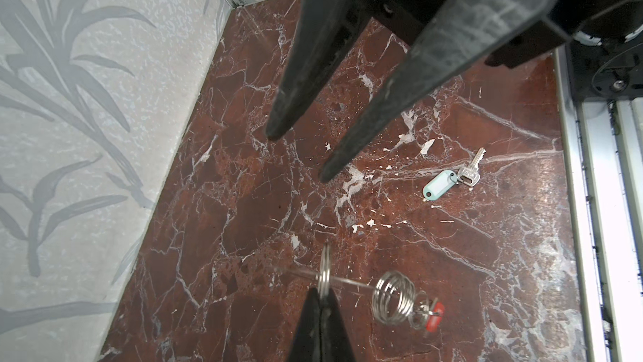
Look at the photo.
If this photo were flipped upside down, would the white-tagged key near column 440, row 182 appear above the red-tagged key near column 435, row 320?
no
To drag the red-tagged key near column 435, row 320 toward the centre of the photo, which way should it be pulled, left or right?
left
